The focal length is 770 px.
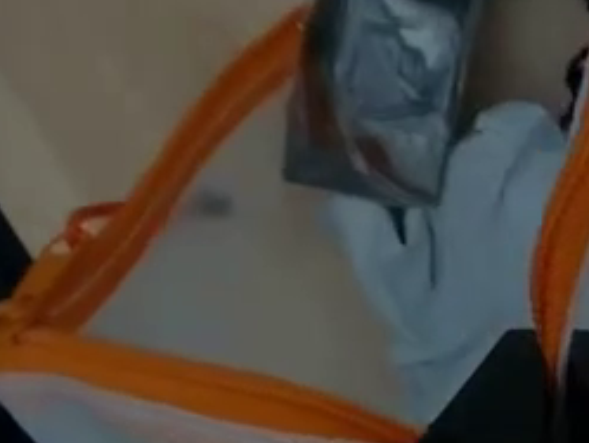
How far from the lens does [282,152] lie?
0.268 meters

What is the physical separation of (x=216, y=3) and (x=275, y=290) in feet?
0.332

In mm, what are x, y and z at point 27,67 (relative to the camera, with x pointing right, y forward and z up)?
(-94, 307, 56)

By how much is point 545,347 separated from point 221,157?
0.200 m

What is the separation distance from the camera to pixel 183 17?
0.280 m

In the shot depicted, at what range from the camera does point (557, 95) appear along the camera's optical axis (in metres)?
0.232

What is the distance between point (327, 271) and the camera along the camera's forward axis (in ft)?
0.897

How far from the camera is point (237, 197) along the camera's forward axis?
281 mm

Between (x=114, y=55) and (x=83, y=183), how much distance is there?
0.160ft

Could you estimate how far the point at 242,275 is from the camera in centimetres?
28.6

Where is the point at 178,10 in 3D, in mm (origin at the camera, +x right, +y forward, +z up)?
(-38, 281, 73)

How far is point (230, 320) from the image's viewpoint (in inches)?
11.43

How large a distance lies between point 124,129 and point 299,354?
103mm

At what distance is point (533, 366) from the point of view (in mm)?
85

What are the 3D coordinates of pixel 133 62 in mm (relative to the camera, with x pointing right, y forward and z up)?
(-55, 290, 56)

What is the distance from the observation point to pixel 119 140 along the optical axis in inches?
11.73
